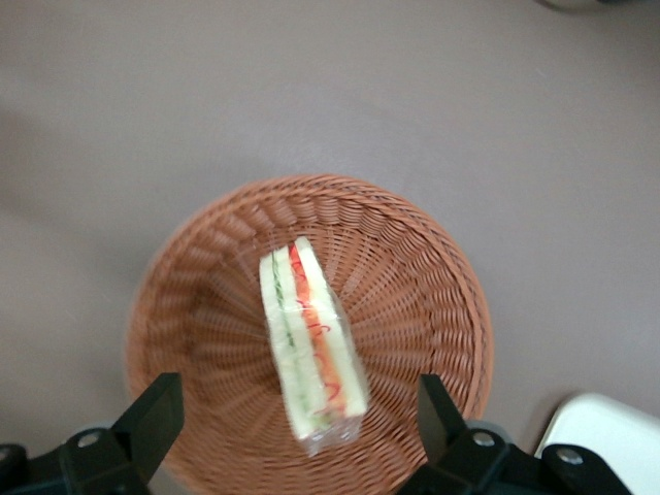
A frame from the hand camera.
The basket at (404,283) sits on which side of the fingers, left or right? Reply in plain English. The basket lies to the gripper's right.
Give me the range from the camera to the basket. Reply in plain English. The distance from the camera to the basket is 35.9 centimeters.
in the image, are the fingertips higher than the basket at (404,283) No.
